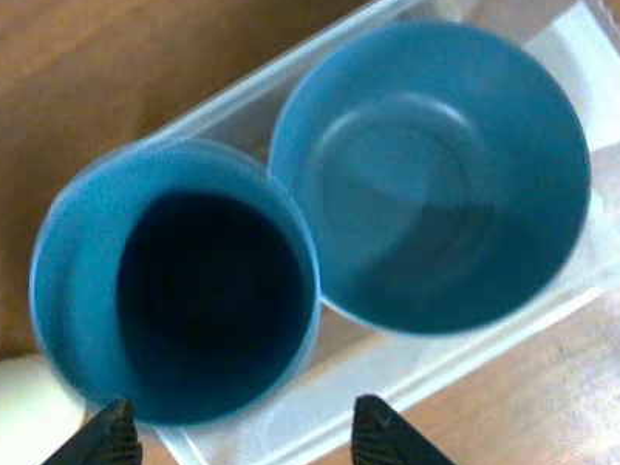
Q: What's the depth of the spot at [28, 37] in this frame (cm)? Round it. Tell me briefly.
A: Somewhere near 36 centimeters.
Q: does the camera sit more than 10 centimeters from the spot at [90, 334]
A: Yes
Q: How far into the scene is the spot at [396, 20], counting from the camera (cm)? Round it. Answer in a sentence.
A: The camera is 28 centimeters from the spot at [396, 20].
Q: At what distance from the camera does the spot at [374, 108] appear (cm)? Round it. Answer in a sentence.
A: I'd estimate 33 centimeters.
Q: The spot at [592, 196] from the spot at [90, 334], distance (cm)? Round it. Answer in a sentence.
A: I'd say 31 centimeters.
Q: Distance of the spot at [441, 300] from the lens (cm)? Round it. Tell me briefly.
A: Roughly 30 centimeters.
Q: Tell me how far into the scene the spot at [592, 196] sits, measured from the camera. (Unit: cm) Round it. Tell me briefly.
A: 34 centimeters from the camera.
